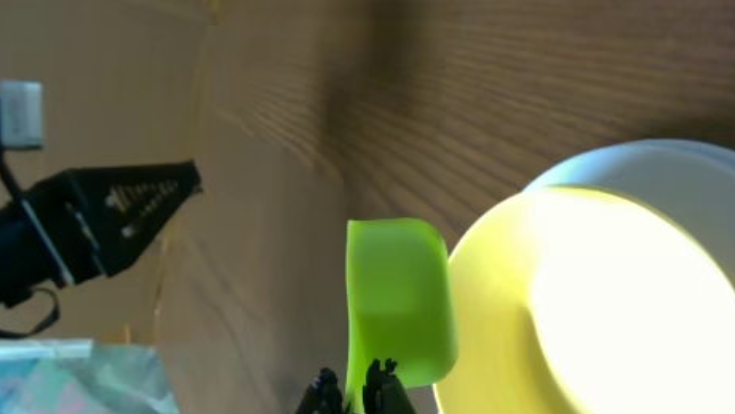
**Question:** Can you tell me which is farther away, point (x=702, y=2) or point (x=162, y=21)? Reply in plain English.
**Answer:** Point (x=162, y=21) is more distant.

**Question:** Can you tell me which is farther away, point (x=152, y=256) or point (x=673, y=165)? Reply in plain English.
**Answer:** Point (x=152, y=256) is more distant.

**Question:** Can you tell me which is farther away, point (x=162, y=34) or point (x=429, y=306)? Reply in plain English.
**Answer:** Point (x=162, y=34) is more distant.

**Question:** distance point (x=152, y=256) and point (x=162, y=21)
[mm] Reply in plain English.
**Answer:** About 405 millimeters, straight-line.

**Question:** What's the depth to point (x=699, y=298) in mm? Reply in plain English.
**Answer:** Estimated at 177 millimeters.

**Question:** I need the actual distance from point (x=673, y=165) to point (x=702, y=2), not the on-screen one. [mm] Reply in plain English.
**Answer:** Somewhere around 88 millimeters.

